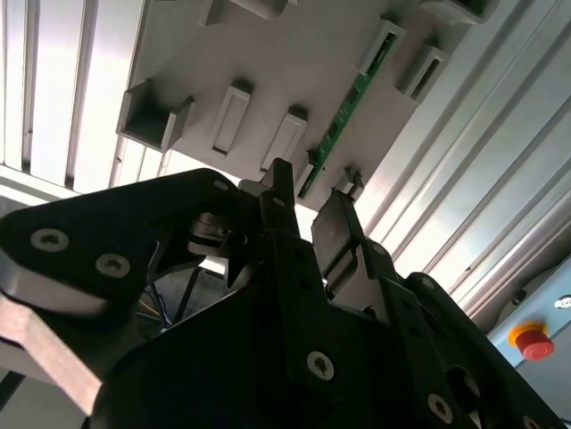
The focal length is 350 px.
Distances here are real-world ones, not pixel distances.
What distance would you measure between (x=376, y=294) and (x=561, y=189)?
1.003 ft

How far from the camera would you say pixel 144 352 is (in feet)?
0.199

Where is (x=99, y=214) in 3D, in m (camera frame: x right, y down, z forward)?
(-0.042, 0.001, 0.081)

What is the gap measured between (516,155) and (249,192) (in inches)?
10.69

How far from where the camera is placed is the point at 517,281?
363mm

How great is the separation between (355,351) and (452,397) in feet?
0.070

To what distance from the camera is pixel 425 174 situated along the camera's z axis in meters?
0.309

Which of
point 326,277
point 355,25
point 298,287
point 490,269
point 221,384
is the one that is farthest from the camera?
point 490,269

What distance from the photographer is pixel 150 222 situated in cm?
8.6

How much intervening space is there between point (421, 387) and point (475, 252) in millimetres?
324

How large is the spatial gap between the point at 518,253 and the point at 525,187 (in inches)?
2.97

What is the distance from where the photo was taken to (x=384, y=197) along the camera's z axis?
32.3 centimetres

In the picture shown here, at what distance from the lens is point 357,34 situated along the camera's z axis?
24.8 cm

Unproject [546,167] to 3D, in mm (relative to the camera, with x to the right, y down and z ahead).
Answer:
(224, -38, 299)

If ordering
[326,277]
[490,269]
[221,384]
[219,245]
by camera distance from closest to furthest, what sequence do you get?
1. [221,384]
2. [219,245]
3. [326,277]
4. [490,269]

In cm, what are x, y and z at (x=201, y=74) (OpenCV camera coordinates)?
(-6.3, -10.4, 26.7)

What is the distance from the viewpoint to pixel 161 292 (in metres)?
1.480

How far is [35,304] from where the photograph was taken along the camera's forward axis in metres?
0.065

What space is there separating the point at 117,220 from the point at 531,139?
12.70 inches

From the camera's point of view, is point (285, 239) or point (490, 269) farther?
point (490, 269)

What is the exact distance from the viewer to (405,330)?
8.4 centimetres

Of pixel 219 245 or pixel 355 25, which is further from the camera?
pixel 355 25

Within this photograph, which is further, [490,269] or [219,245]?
[490,269]
